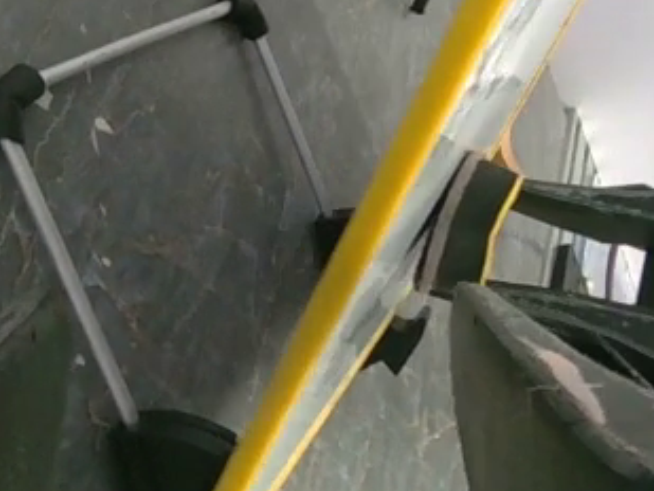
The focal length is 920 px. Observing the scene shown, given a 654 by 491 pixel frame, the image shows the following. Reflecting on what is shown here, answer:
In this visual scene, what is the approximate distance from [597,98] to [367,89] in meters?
0.492

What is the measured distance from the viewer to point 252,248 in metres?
0.342

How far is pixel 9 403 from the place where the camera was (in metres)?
0.110

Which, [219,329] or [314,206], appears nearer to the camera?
[219,329]

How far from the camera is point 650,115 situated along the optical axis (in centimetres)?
88.5

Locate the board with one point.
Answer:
(458,100)

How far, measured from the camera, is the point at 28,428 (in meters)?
0.120

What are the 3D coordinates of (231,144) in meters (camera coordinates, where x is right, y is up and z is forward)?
(-0.036, 0.038, 0.338)

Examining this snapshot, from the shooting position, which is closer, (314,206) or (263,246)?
(263,246)

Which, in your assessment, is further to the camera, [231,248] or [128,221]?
[231,248]

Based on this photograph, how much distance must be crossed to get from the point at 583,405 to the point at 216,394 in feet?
0.732

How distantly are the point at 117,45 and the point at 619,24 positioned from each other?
2.170ft

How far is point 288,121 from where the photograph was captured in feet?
1.240

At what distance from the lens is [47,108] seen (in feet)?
0.833

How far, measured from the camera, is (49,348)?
0.132 m

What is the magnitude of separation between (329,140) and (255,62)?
64 mm

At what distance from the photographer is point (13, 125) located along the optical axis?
23.2 cm

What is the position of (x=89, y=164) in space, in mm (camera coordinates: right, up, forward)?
(-71, 24, 267)
